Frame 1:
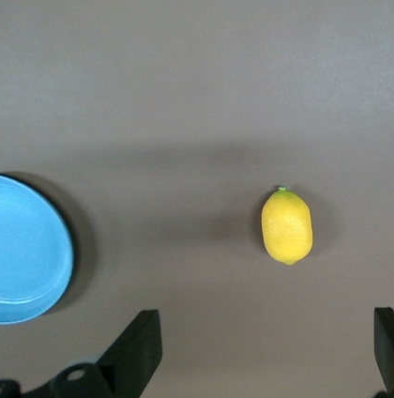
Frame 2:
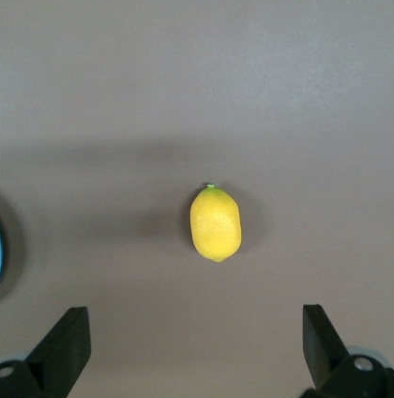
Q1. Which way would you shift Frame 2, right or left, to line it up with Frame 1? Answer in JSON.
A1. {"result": "right"}

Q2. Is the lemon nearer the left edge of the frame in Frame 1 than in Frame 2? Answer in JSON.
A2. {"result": "no"}

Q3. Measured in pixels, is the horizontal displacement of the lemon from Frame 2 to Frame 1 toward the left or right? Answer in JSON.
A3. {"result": "right"}

